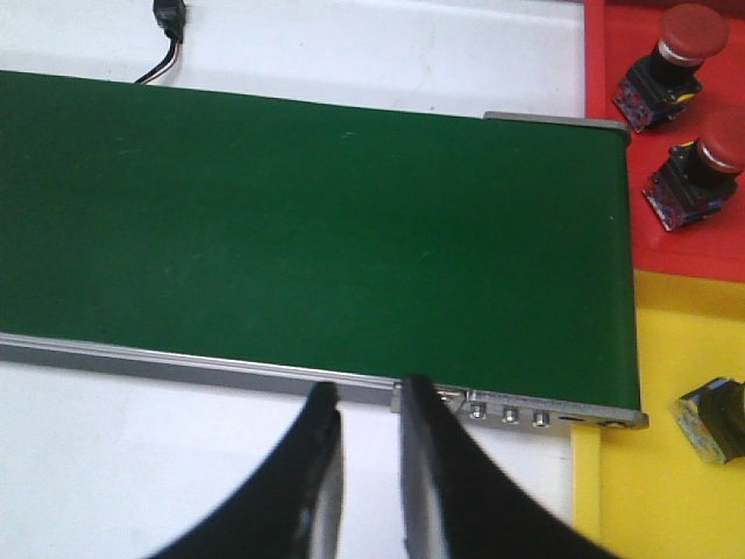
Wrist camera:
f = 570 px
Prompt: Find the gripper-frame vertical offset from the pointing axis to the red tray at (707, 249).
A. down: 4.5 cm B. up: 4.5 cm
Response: A

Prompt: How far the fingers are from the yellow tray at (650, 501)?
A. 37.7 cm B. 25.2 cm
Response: B

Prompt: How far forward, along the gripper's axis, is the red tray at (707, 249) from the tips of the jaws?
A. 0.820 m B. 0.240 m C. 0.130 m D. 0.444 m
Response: B

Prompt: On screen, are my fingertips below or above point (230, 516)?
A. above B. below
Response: A

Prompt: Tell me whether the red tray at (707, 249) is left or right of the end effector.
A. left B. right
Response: B

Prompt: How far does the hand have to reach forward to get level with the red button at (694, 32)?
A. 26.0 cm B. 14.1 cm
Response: A

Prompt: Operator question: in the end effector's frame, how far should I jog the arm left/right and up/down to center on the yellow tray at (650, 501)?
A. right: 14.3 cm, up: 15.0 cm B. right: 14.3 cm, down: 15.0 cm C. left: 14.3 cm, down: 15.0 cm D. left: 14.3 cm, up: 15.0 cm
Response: B

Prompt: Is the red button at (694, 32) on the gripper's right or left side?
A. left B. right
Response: B

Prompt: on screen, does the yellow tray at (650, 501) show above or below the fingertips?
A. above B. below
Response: B

